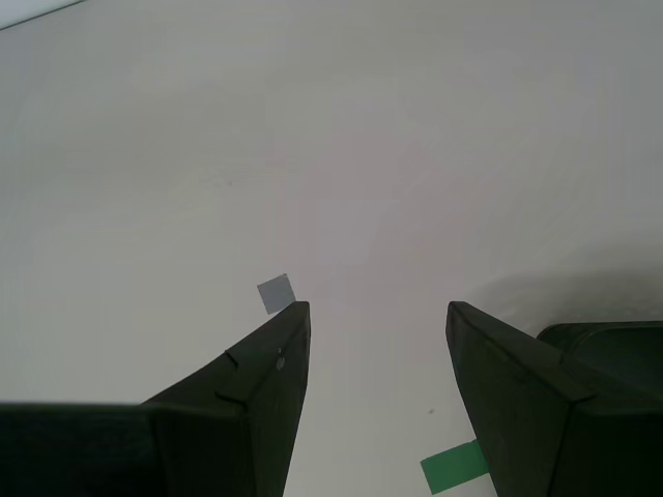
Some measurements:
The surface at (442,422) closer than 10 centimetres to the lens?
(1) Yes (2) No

2

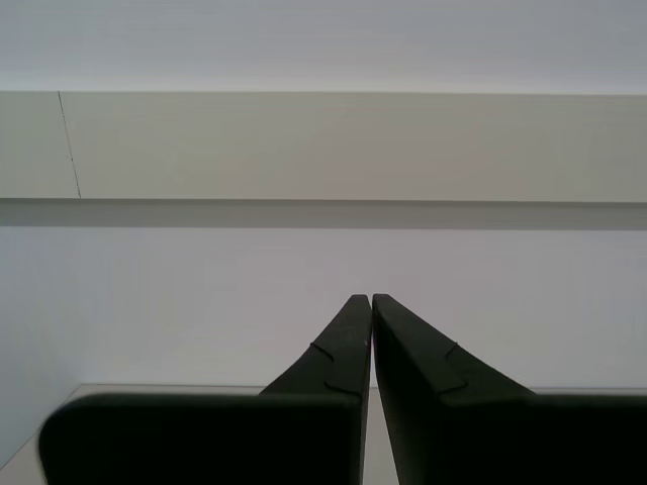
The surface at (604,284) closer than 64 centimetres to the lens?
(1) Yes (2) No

1

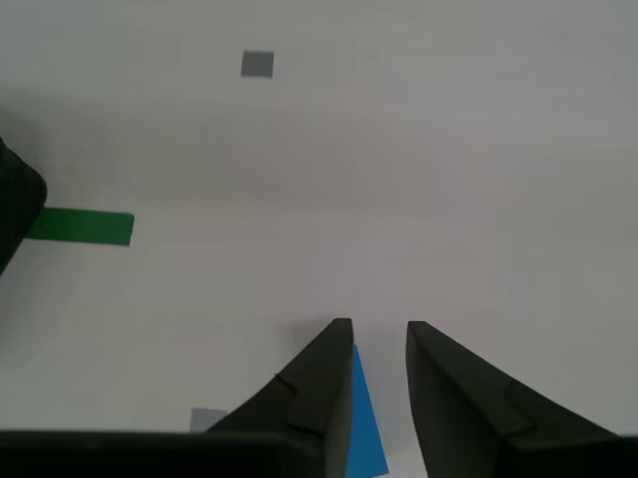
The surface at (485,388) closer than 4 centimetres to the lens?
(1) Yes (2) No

2

